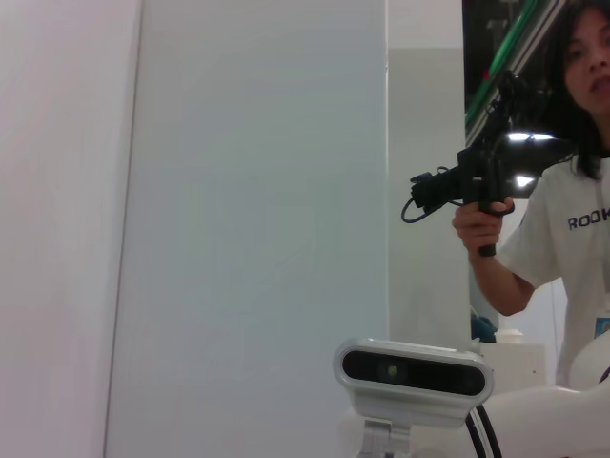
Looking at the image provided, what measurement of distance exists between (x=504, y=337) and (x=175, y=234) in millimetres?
1313

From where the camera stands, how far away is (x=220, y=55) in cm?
89.5

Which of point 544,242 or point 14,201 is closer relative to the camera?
point 14,201

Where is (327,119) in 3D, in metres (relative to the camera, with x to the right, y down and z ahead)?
(0.042, -0.168, 0.866)

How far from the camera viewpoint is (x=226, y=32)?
0.90 meters

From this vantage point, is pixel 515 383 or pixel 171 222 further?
pixel 515 383

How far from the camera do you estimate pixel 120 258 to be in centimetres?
84.6

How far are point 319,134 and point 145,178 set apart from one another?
0.27 meters

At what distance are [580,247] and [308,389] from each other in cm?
49.6

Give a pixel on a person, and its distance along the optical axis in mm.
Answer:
(561, 229), 972 mm

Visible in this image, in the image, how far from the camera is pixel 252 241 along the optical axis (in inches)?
33.04

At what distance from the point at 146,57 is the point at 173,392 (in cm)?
50.4

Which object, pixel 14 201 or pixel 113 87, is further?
pixel 113 87

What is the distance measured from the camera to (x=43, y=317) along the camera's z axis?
0.64 meters

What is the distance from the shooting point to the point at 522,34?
3763 millimetres

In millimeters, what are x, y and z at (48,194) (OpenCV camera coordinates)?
(-273, -41, 636)

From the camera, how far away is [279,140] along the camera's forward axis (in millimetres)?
863

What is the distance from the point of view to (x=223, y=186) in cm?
85.6
